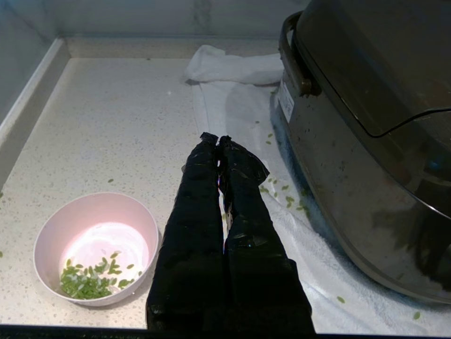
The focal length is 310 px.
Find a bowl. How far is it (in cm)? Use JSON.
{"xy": [102, 227], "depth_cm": 34.9}
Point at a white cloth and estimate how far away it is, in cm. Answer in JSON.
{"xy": [234, 104], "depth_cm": 51.6}
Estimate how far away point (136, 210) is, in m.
0.333
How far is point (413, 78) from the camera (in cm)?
21.1
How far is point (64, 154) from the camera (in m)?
0.437
